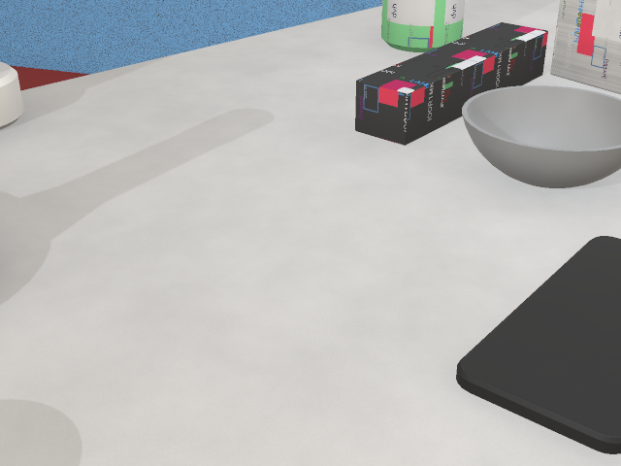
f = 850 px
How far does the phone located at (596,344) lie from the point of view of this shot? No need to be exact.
36 centimetres
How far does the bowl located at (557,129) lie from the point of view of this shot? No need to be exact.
56 centimetres
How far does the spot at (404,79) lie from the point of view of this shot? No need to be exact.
57 centimetres
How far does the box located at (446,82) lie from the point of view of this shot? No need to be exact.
58 centimetres
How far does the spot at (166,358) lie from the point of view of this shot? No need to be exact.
36 centimetres
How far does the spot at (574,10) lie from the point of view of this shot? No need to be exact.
66 centimetres
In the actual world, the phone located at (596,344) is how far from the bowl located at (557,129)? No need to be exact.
23 centimetres
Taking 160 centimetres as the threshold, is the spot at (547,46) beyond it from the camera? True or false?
False
